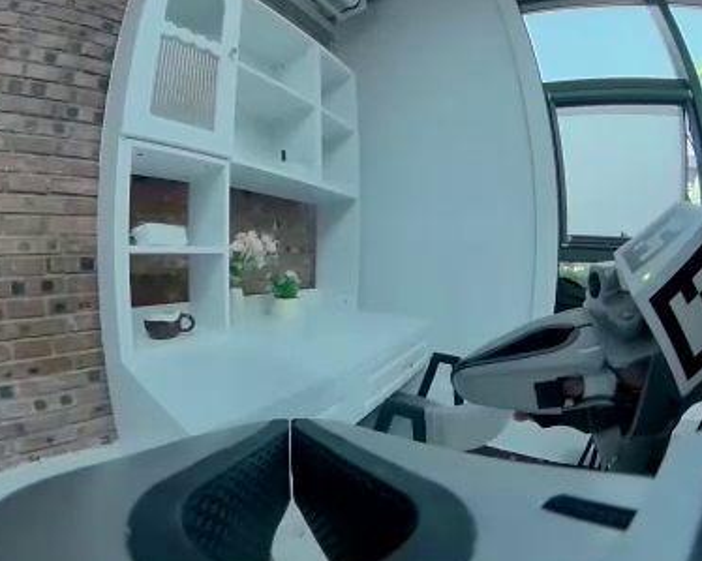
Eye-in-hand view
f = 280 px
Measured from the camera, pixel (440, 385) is 114 centimetres away.
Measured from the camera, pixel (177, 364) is 50 centimetres away.
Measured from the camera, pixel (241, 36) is 83 centimetres away.
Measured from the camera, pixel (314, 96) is 100 centimetres away.
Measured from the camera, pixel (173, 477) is 6 centimetres away.
